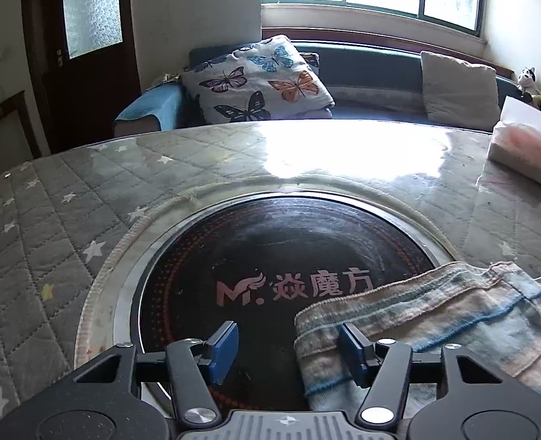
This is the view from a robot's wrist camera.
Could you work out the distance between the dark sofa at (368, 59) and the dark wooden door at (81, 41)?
2046mm

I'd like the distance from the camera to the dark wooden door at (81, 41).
1670mm

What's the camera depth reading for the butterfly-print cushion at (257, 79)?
1312mm

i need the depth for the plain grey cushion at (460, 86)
1475mm

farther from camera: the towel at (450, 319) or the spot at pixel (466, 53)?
the spot at pixel (466, 53)

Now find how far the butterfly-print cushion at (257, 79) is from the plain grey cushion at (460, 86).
1242mm

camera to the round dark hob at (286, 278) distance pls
215mm

